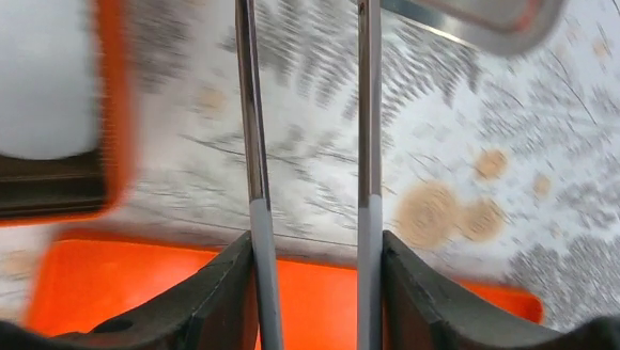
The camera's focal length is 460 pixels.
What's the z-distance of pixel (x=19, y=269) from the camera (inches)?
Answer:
approximately 9.8 inches
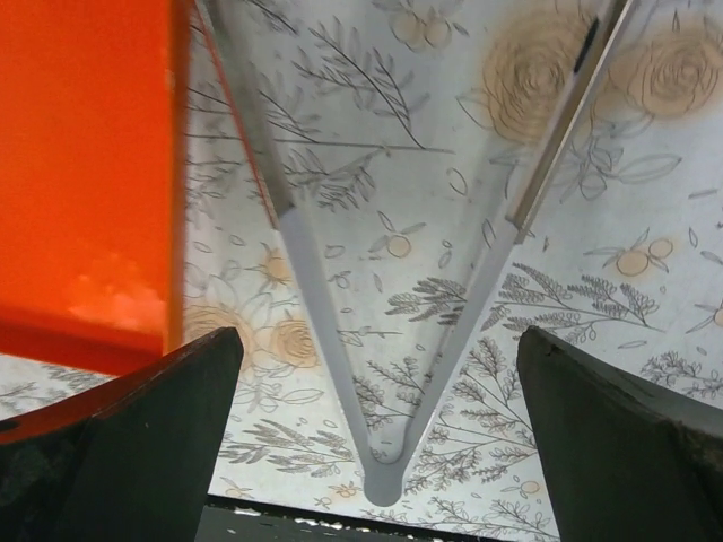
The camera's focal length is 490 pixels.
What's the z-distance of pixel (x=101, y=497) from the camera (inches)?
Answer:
approximately 3.1 inches
